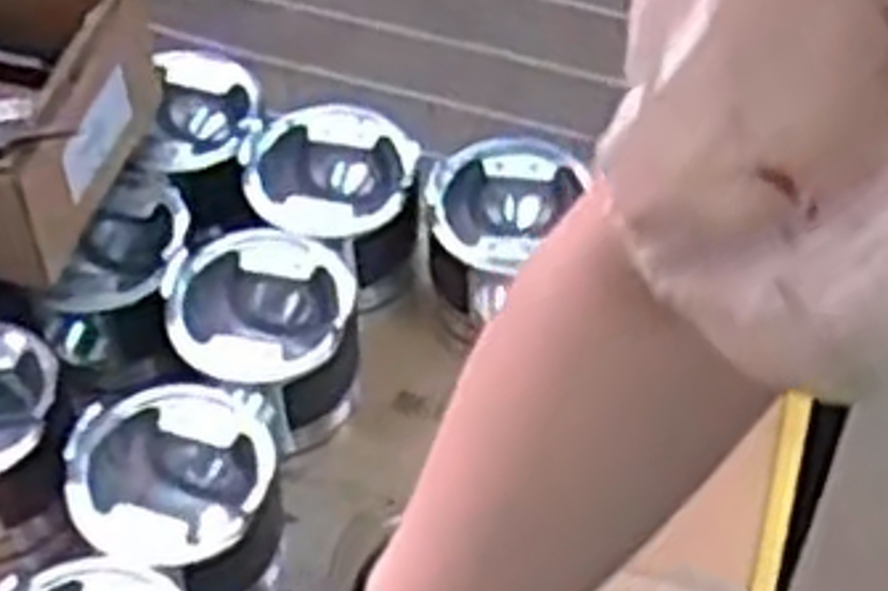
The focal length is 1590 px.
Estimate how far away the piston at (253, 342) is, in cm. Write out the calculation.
Edge pixels: (284, 232), (284, 453)
True span ≈ 12.2 cm
Span in pixels = 453 − 232 = 221 px
Depth = focal length × true span ÷ span in pixels = 1590 × 12.2 ÷ 221 = 87.8 cm
